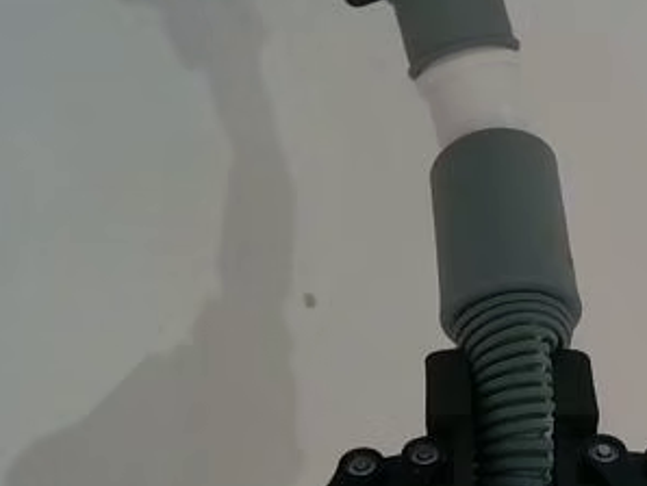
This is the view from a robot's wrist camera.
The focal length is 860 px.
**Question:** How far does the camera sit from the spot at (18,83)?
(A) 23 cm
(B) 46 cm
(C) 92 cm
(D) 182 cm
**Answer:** A

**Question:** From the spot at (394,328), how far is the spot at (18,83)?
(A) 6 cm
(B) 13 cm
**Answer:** B

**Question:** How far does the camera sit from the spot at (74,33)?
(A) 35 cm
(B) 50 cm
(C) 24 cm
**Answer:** C

